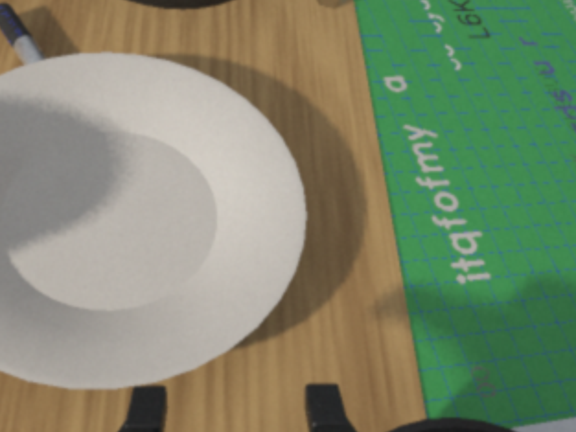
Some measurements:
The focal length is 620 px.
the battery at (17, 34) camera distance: 27 cm
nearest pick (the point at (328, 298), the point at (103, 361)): the point at (103, 361)
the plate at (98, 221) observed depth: 24 cm
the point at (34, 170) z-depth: 24 cm
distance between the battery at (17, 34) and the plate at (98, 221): 11 cm
